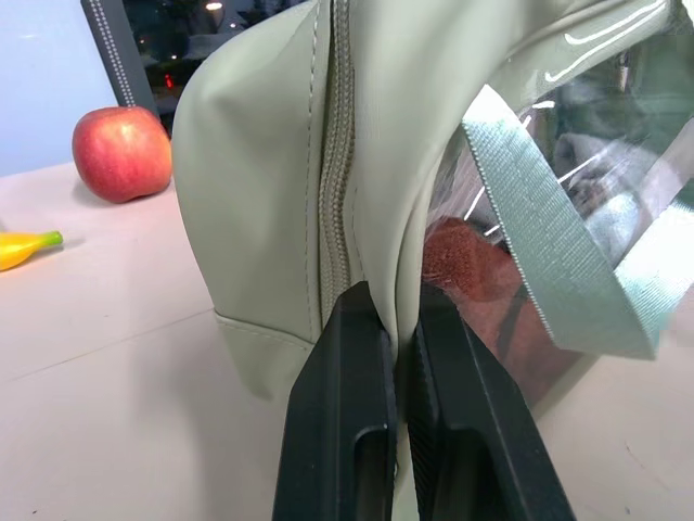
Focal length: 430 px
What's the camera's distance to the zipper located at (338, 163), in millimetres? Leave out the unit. 99
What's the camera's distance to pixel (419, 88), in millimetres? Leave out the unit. 75
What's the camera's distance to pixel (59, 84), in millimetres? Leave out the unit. 621
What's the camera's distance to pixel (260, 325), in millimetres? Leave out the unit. 136
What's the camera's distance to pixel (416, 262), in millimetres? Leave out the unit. 71
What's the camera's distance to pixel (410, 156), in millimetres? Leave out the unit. 72
